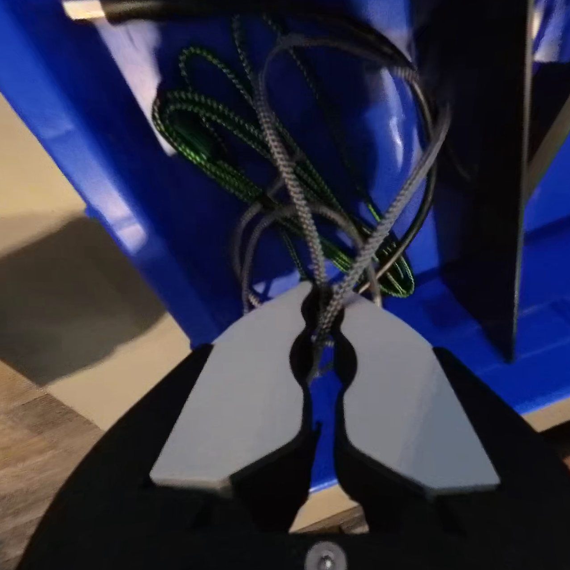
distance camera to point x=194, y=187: 19cm
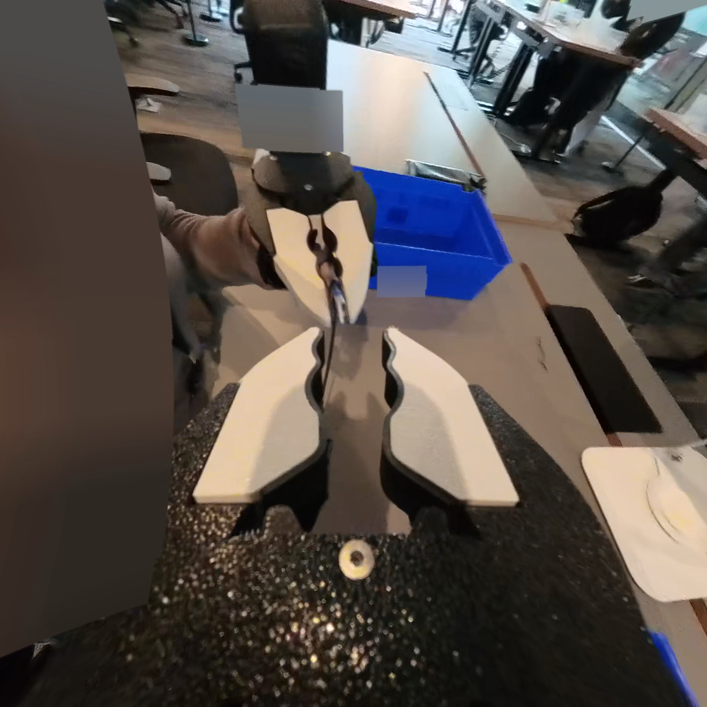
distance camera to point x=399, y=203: 58cm
